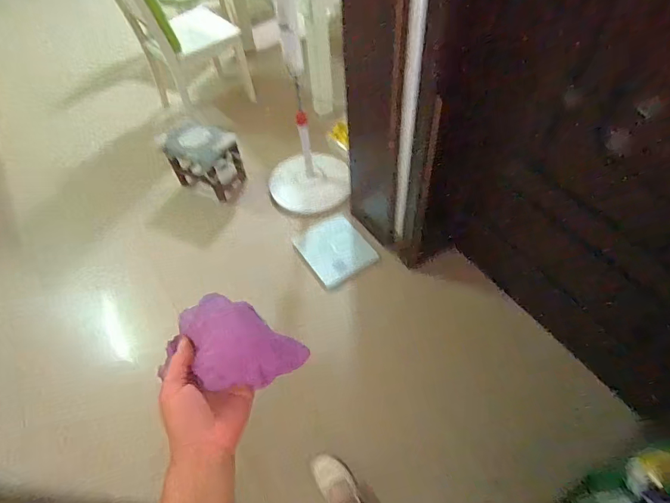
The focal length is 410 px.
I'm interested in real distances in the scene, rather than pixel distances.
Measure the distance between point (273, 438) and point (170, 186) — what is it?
4.762 ft

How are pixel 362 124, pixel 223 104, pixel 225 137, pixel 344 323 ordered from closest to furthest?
pixel 362 124, pixel 344 323, pixel 225 137, pixel 223 104

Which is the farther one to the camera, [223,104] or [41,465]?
[223,104]

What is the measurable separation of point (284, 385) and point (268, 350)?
1217 mm

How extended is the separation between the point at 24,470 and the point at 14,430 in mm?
156

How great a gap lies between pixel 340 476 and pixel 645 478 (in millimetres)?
724

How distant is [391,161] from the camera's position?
138.4 centimetres

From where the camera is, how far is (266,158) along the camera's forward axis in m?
2.615

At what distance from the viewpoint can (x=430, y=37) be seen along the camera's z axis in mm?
964

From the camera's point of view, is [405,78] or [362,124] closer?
[405,78]

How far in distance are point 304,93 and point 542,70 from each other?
1692 mm

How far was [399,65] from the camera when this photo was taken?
1105 millimetres

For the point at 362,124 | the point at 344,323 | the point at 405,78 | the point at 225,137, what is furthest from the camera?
the point at 225,137

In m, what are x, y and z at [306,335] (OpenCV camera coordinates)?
(-0.119, 0.346, 1.663)

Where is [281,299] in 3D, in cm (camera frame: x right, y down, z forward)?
(-23.0, 20.7, 174.6)

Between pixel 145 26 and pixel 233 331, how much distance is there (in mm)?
2142

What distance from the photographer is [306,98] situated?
7.452 ft

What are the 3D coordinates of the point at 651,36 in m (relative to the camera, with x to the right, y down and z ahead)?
(0.407, -0.277, 0.520)

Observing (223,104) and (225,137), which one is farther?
(223,104)

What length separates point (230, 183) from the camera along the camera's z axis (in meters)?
1.959

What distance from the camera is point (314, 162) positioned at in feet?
6.616

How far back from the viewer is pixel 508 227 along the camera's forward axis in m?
1.091

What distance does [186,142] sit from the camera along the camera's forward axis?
188.6 centimetres
